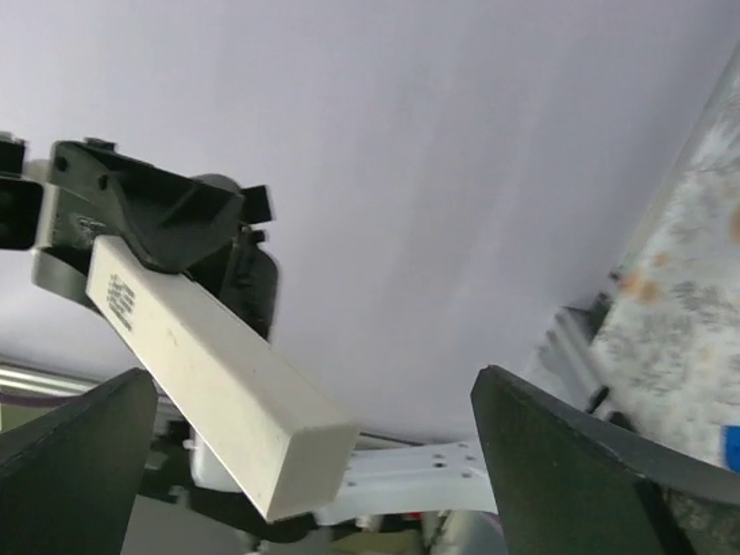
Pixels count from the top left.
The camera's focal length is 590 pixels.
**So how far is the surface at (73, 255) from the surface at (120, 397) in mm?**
approximately 212 mm

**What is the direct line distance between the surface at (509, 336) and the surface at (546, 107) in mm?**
approximately 327 mm

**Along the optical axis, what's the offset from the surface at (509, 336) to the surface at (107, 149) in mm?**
approximately -578 mm

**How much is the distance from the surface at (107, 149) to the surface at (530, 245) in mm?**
approximately 619 mm

